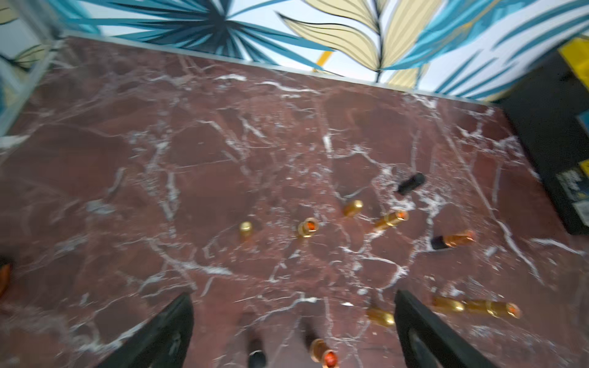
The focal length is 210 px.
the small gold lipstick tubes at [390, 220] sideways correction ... Right 14 cm
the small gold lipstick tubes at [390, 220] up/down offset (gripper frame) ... Down 9 cm
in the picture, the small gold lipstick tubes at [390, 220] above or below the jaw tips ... Above
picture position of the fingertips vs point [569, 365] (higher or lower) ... Higher
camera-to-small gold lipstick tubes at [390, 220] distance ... 30 cm
